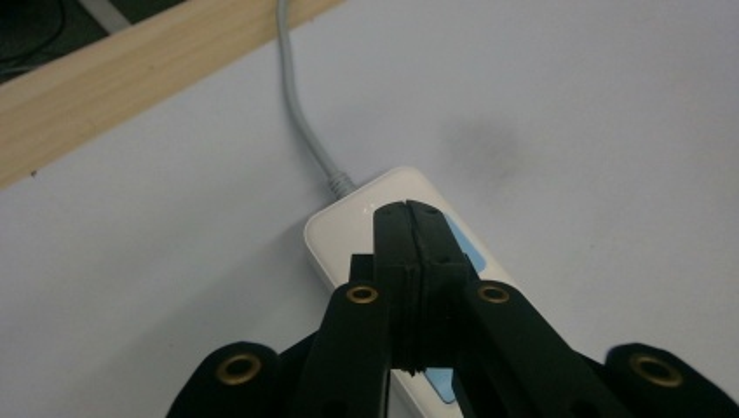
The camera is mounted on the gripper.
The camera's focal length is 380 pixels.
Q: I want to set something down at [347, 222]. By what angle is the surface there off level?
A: about 1 deg
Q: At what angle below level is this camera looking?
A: about 65 deg
